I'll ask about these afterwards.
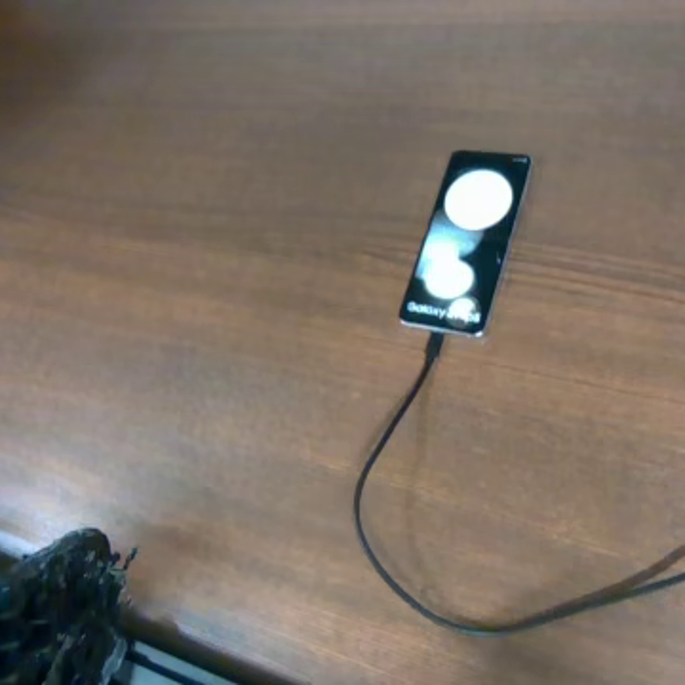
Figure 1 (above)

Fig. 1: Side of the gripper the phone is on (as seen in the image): right
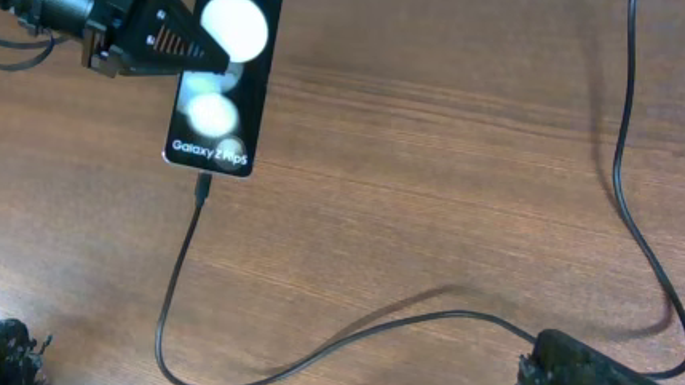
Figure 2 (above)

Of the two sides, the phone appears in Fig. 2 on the left.
